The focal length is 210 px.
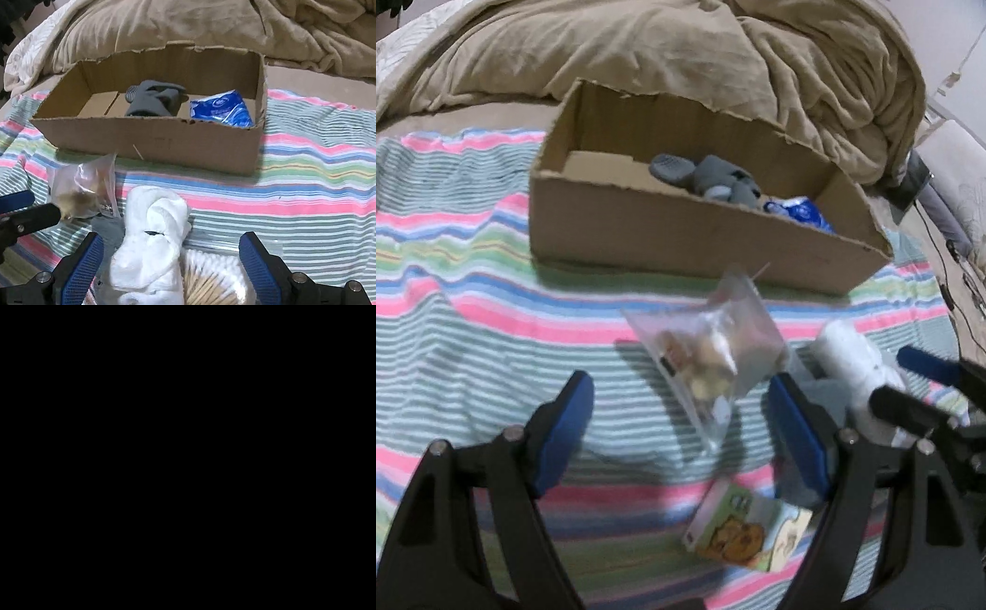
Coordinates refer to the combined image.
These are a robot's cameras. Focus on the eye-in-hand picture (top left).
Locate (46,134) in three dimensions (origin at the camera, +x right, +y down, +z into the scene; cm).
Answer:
(-17.6, -2.8, 22.4)

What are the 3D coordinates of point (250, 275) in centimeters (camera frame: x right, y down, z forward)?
(3.3, 6.0, 9.0)

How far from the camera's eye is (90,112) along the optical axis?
11.11 inches

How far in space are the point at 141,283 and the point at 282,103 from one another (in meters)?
0.245

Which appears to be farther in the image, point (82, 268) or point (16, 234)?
point (16, 234)

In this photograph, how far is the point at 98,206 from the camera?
0.164 metres

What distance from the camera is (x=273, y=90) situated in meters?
0.261

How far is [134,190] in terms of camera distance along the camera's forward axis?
0.477ft

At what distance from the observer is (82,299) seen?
6.9 centimetres

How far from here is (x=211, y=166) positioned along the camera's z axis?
0.192 m

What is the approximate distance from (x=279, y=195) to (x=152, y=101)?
0.513 feet

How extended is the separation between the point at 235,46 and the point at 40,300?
44.2 centimetres

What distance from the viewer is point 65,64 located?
48.6 cm

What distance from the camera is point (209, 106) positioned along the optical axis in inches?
8.74

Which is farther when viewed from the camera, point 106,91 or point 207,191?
point 106,91

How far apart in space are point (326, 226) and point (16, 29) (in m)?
1.977

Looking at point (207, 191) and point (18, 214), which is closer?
point (18, 214)
